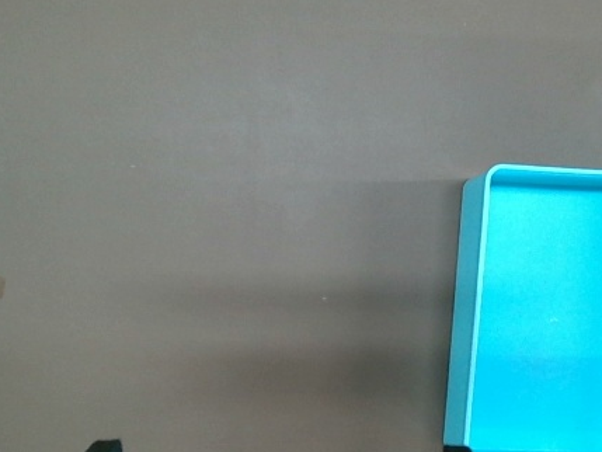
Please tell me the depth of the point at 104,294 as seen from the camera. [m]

0.577 m.

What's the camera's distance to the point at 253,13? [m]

0.561 m.

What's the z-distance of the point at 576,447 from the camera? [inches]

22.7 in.

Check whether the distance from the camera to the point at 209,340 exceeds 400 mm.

Yes.

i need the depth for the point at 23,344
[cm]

58.0 cm.

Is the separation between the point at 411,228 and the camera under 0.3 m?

No.

